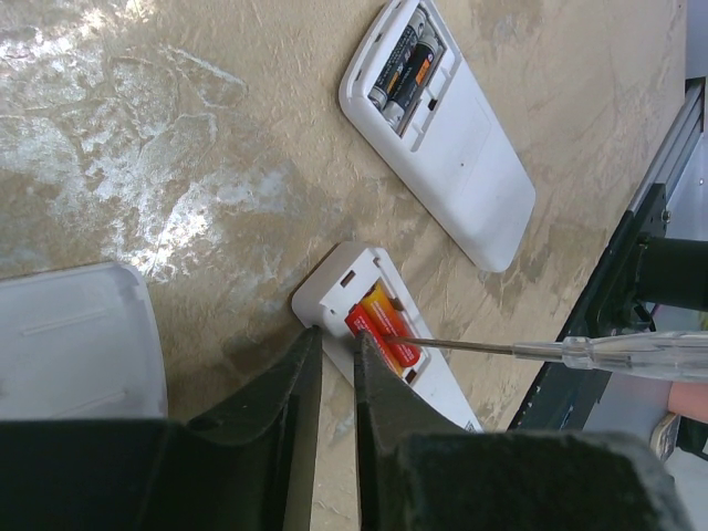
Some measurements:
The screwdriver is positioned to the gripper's right.
